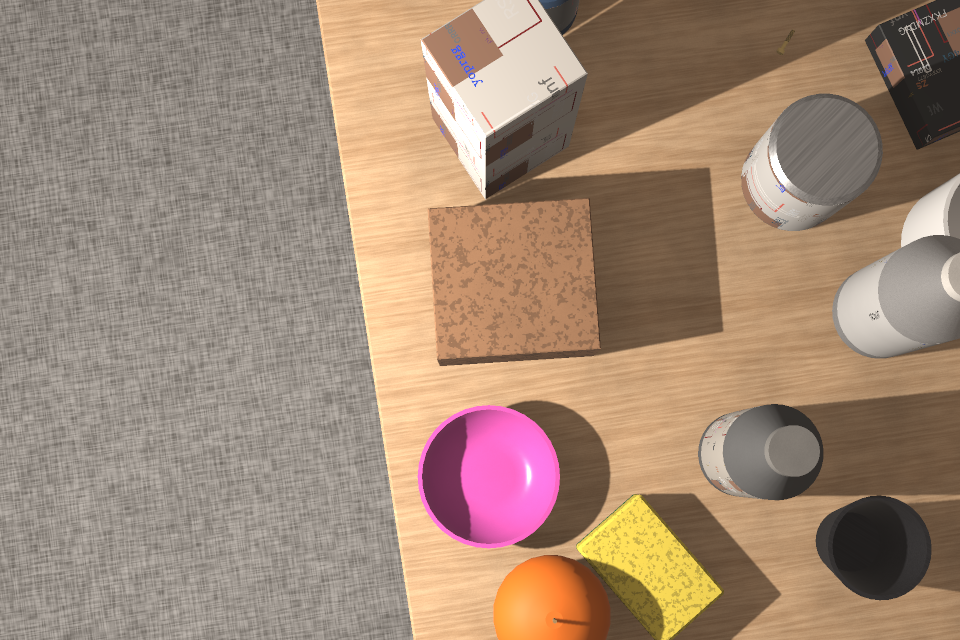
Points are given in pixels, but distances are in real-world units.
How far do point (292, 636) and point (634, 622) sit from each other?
0.98 metres

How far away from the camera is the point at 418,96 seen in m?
1.05

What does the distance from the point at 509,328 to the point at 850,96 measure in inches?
12.29

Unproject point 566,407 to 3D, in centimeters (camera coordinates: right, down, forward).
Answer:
(6.2, 6.2, 102.4)

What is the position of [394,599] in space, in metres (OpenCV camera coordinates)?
(-0.113, 0.369, 1.899)

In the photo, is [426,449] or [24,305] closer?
[426,449]

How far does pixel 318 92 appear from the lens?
1.97m

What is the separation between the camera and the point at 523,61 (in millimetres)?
850

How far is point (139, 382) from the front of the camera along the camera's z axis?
193.0 cm

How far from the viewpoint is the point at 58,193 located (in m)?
1.96

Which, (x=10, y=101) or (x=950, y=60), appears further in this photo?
(x=10, y=101)

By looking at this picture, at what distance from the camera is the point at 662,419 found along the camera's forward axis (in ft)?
3.36

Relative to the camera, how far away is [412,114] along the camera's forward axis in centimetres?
104.6

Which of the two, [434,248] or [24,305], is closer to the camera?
[434,248]

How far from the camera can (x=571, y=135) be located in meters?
1.01

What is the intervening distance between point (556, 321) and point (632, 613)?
0.21 m

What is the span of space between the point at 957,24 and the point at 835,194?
186mm

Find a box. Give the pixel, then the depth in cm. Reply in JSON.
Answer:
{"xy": [503, 89], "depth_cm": 84.8}
